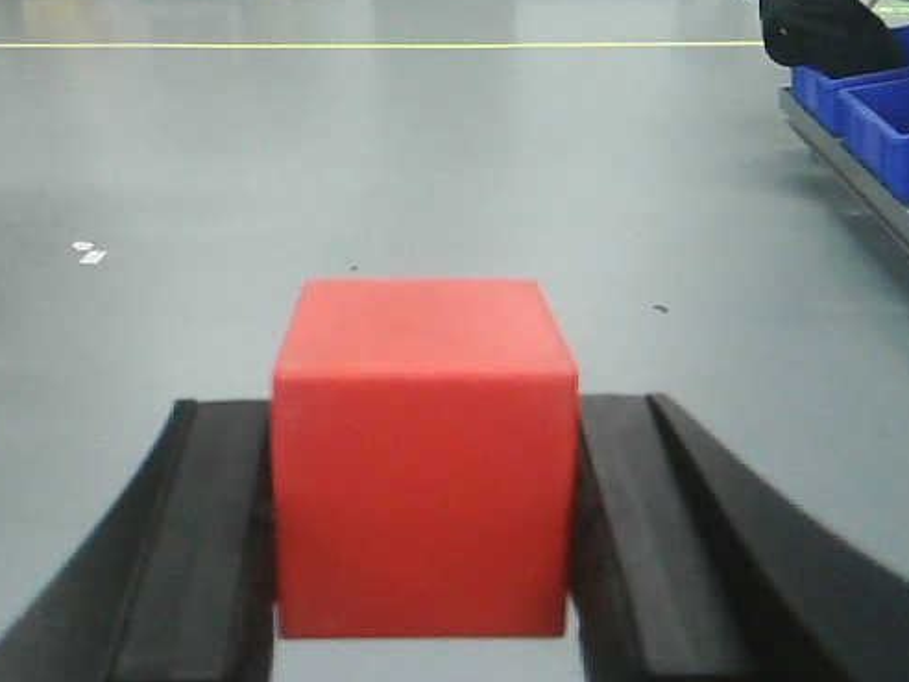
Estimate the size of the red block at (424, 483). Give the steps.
True size ≈ 4.2 cm
Endpoints: (424, 280), (424, 636)
Size in the image = 636 - 280 = 356 px
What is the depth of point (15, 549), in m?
1.40
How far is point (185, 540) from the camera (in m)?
0.09
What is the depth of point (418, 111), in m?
3.14
